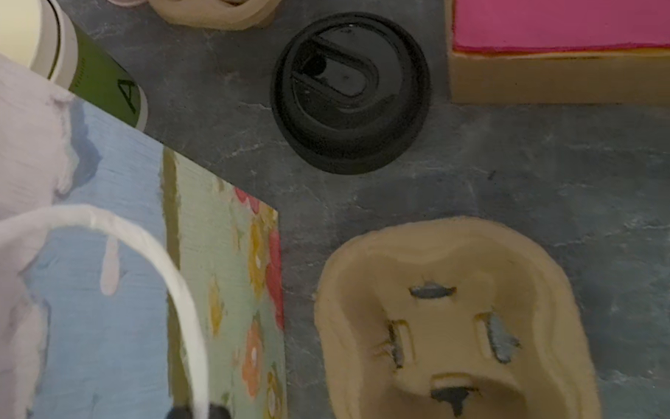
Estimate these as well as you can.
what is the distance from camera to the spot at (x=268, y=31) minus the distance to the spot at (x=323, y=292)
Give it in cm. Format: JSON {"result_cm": 7.7}
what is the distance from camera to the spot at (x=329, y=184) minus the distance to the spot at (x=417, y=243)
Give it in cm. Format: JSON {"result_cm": 6.0}
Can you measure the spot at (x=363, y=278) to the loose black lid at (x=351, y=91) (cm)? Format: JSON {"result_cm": 9.7}
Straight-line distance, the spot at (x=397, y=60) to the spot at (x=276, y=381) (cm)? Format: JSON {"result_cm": 17.5}
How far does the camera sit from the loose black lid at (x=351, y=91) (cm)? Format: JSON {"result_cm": 28.8}
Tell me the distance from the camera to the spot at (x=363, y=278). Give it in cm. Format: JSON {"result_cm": 26.8}
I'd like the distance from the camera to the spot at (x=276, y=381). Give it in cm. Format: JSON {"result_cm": 27.4}
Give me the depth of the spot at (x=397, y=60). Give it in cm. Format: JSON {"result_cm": 28.7}
